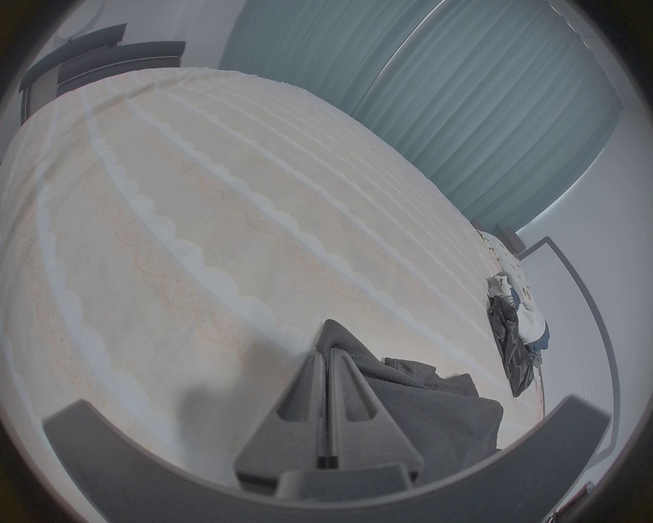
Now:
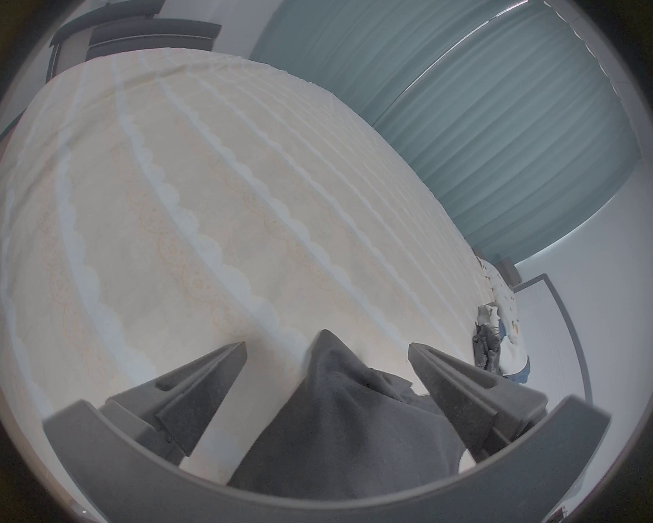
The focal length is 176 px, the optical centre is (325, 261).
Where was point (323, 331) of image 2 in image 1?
[327, 322]
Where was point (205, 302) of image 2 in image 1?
[190, 311]
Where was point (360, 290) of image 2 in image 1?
[362, 276]
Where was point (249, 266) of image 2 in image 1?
[235, 266]
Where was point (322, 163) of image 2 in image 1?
[303, 154]
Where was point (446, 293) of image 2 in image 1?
[453, 269]
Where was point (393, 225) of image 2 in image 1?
[387, 206]
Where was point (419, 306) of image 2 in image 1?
[428, 285]
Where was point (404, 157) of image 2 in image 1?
[389, 142]
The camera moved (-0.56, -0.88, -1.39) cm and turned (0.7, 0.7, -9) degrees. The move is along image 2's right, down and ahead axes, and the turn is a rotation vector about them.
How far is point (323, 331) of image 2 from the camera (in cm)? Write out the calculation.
In image 1: (327, 322)
Lens distortion: small
Without the rotation = (327, 322) rotated by (-0.7, -0.7, 9) degrees = (315, 324)
Disparity in x = 315 - 323 = -8 px, too small to triangulate
Depth by eye: about 12.8 cm
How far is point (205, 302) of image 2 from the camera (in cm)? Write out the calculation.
In image 1: (190, 311)
Lens distortion: too large to triangulate
Depth by eye: about 9.1 cm
